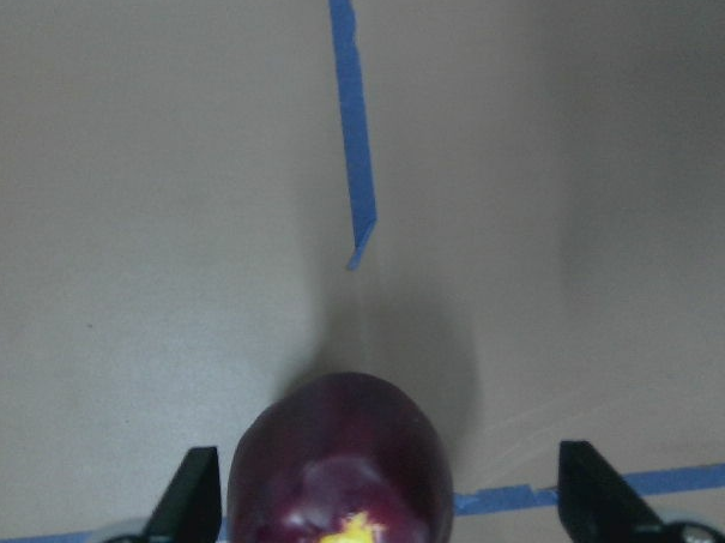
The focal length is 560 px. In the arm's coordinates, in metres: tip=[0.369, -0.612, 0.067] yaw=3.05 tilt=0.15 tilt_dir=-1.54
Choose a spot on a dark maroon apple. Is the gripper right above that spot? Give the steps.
Dark maroon apple: at (343, 464)
Where the gripper would land: (384, 454)
Error right in the image ≈ -0.012 m
Error up in the image ≈ -0.003 m
Image right, in the arm's axes = (cos(yaw), sin(yaw)) = (cos(3.05), sin(3.05)) = (-0.996, 0.091)
Image up, in the arm's axes = (-sin(yaw), cos(yaw)) = (-0.091, -0.996)
Move = error right × image right + error up × image up = -0.012 × (-0.996, 0.091) + (-0.003) × (-0.091, -0.996) = (0.012, 0.002) m
Target = tip + move = (0.369, -0.612) + (0.012, 0.002) = (0.381, -0.610) m
Length of the move = √(0.012² + 0.002²) = 0.012 m
Lined up (within 0.02 m)? 0.012 < 0.02, so yes
